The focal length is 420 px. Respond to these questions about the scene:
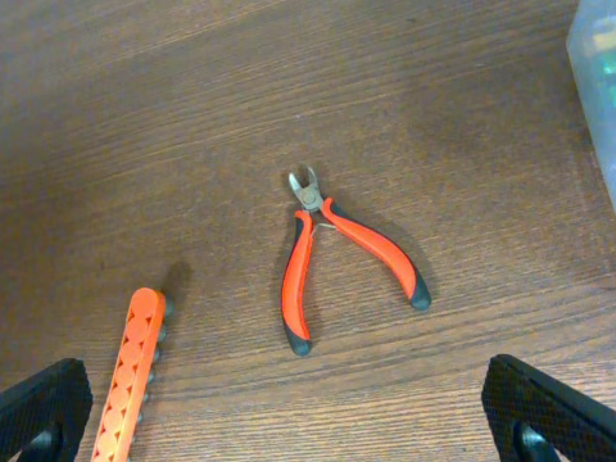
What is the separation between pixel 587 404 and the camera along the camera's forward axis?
0.070 m

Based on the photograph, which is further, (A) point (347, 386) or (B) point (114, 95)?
(B) point (114, 95)

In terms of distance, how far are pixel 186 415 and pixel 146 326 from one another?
0.191 ft

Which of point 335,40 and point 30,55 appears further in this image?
point 30,55

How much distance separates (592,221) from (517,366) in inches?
6.63

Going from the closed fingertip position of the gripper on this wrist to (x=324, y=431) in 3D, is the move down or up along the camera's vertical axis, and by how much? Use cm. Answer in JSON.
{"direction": "down", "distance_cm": 7.4}

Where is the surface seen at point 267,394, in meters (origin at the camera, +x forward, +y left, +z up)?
(0.237, 0.023, -0.094)

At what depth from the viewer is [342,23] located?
0.292m

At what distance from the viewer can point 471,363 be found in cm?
21.4

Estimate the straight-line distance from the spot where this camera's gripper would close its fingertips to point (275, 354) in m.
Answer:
0.152

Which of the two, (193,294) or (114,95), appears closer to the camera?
(193,294)

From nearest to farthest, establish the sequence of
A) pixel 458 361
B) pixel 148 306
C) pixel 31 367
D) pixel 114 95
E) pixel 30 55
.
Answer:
1. pixel 458 361
2. pixel 148 306
3. pixel 31 367
4. pixel 114 95
5. pixel 30 55

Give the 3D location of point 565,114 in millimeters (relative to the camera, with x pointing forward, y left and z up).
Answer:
(235, -142, 64)

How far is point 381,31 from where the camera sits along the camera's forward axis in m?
0.281

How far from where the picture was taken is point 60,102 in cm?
34.9

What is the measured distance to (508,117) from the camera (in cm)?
24.3

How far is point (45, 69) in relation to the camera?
366 millimetres

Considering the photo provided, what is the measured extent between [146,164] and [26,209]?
0.115m

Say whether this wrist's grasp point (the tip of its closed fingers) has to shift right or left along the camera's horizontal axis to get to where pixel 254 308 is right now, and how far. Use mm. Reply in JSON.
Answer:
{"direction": "left", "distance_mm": 27}

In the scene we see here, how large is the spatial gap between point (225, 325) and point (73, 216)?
0.512ft

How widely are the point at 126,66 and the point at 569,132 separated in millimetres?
323

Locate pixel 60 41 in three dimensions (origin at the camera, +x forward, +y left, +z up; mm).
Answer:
(372, 228, 174)

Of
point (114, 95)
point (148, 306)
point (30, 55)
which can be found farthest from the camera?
point (30, 55)

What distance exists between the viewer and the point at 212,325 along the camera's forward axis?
25.7 centimetres

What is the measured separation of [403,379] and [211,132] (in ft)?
0.672

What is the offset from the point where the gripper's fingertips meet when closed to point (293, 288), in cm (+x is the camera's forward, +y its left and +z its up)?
(14.2, 0.3, 0.2)

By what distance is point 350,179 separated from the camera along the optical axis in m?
0.258
